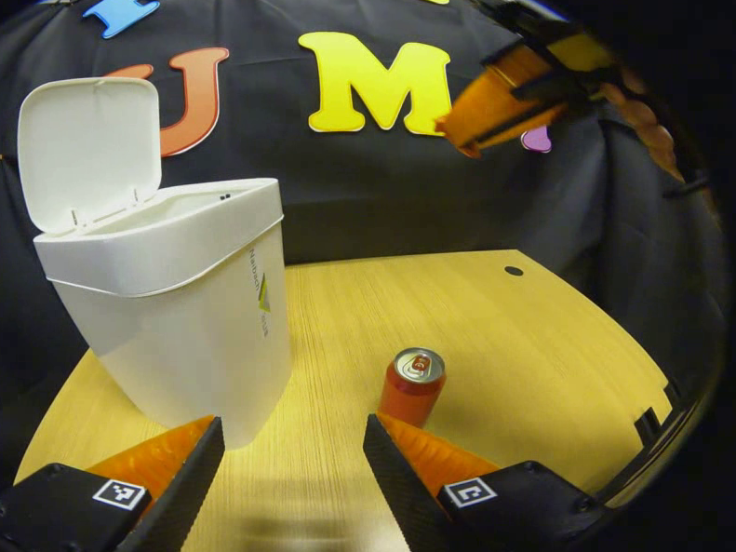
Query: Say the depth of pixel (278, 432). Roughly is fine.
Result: 0.28 meters
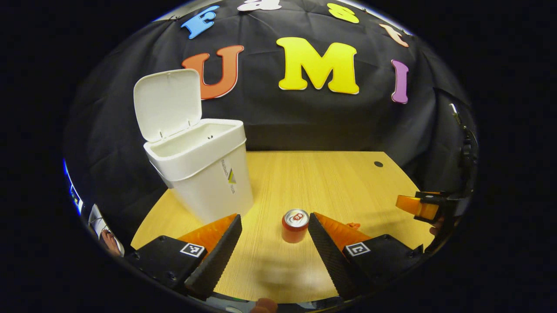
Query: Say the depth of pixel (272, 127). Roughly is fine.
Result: 0.56 meters
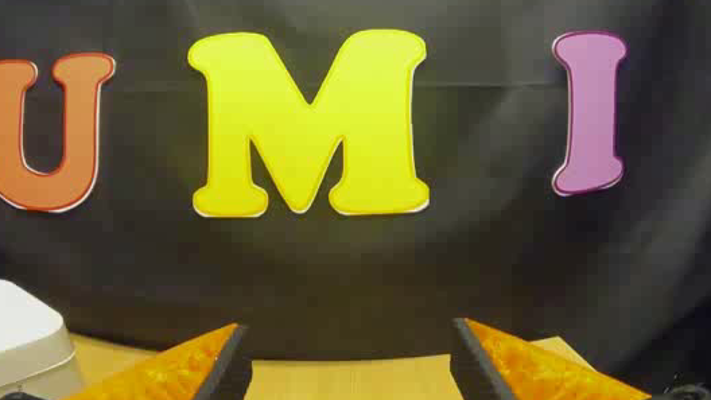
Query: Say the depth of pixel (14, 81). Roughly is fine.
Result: 0.60 meters
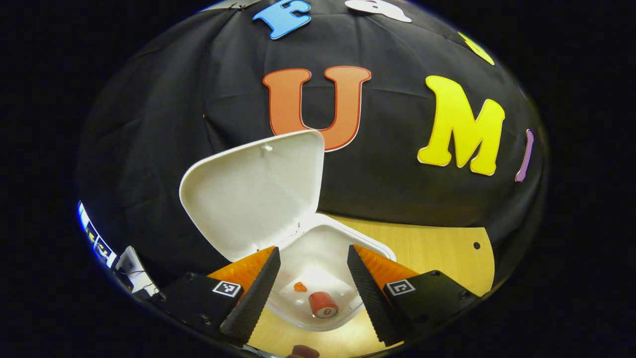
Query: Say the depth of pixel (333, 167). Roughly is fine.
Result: 0.44 meters
